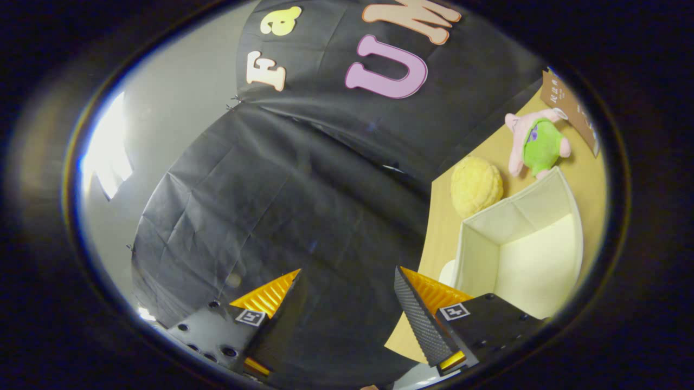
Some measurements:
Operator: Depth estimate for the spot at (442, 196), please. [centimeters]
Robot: roughly 59.8 cm
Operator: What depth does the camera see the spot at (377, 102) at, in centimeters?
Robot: roughly 68.3 cm
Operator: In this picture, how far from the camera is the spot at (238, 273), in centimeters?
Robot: roughly 49.2 cm
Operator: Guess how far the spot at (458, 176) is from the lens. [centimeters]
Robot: roughly 41.5 cm
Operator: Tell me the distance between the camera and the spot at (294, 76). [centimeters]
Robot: roughly 68.1 cm
